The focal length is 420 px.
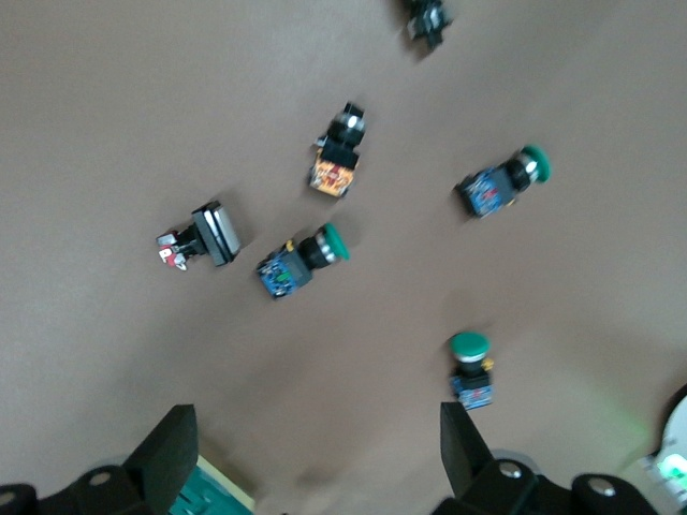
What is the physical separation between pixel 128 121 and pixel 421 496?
501mm

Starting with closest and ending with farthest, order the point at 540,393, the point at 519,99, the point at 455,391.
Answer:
the point at 519,99, the point at 455,391, the point at 540,393

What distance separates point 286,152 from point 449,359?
27.3 centimetres

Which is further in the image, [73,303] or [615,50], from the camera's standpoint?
[615,50]

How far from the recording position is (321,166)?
34.5 centimetres

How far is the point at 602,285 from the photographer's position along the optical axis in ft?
1.504

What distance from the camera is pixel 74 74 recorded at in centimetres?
32.0

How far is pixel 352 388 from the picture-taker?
43.6 cm

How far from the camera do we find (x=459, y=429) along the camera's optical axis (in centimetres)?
12.5

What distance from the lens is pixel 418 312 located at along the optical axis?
0.426 metres

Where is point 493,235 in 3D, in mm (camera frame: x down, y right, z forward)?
(-24, 148, 418)

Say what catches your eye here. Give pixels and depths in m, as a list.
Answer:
- black square-faced push-button (202, 236): 0.340 m
- round green-capped push-button (301, 260): 0.361 m

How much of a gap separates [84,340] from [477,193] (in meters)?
0.380

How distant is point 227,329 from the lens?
395 millimetres

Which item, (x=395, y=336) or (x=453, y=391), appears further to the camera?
(x=453, y=391)

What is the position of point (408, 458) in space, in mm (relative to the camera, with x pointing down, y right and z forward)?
(228, 71, 473)

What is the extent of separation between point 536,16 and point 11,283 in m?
0.515

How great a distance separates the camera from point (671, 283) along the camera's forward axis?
47.5cm
